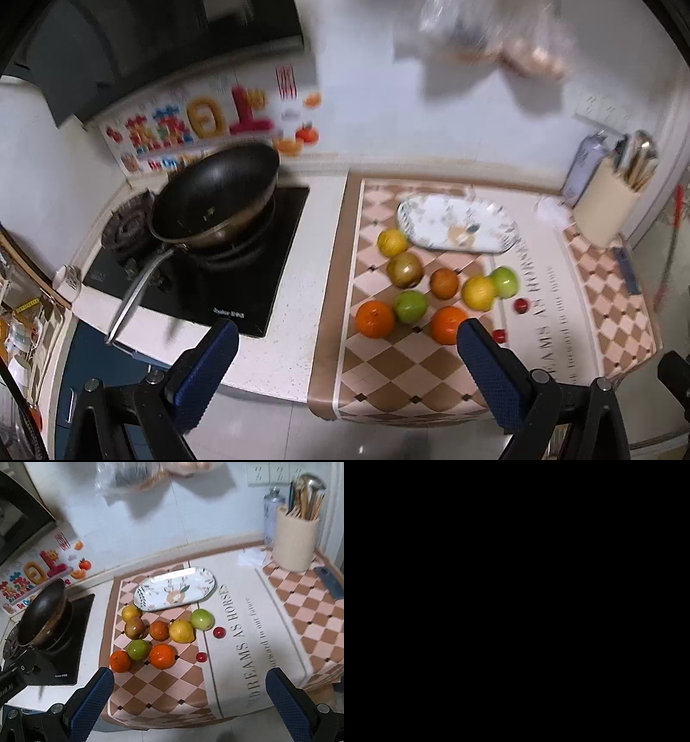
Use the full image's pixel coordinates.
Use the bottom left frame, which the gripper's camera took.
What distance separates the mat seen at column 161, row 687 from the camera?
(a) 42.3 cm
(b) 26.3 cm
Answer: (a) 42.3 cm
Who is nearer to the camera, the spot at pixel column 308, row 680 or the plate seen at column 176, row 590?
(a) the plate seen at column 176, row 590
(b) the spot at pixel column 308, row 680
Answer: (b) the spot at pixel column 308, row 680
I need to know: is the spot at pixel column 173, row 478 nearer the camera than the spot at pixel column 333, row 637 is?
(a) No
(b) Yes
Answer: (a) No
Give me the range from the camera to the spot at pixel column 84, row 505.
(a) 54.2 cm
(b) 187.6 cm
(c) 100.9 cm
(d) 29.2 cm
Answer: (a) 54.2 cm
